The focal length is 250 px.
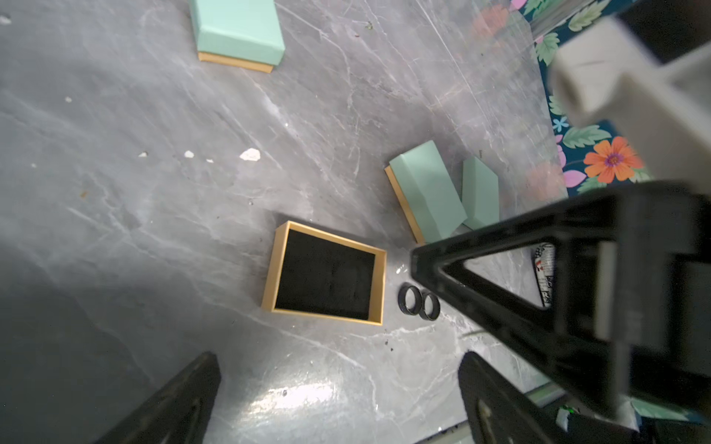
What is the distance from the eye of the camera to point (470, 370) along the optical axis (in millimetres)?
93

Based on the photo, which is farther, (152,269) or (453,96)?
(453,96)

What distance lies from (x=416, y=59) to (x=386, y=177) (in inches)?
6.55

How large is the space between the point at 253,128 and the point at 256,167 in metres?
0.026

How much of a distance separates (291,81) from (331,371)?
0.201m

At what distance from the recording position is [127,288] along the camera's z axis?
12.1 cm

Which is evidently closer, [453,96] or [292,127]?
[292,127]

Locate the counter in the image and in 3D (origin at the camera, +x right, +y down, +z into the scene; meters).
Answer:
(115, 192), at (-0.114, -0.015, 0.125)

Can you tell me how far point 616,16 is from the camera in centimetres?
9.8

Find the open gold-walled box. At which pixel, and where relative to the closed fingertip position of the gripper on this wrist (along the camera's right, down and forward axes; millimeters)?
(325, 274), offset (-12, -19, 67)

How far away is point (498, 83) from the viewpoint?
0.425 meters

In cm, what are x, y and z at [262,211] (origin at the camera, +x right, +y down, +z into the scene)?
(-5.3, -0.7, 16.3)

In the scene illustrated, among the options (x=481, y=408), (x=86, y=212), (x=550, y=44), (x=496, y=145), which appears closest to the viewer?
(x=481, y=408)

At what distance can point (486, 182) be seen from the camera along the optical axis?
29.8 centimetres

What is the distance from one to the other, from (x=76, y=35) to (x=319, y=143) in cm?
14.1

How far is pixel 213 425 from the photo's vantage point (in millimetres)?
127

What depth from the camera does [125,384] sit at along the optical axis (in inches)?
4.47

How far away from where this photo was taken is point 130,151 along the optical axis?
13.2 centimetres

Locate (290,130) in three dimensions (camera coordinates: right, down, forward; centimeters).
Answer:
(-4.0, -6.5, 18.7)
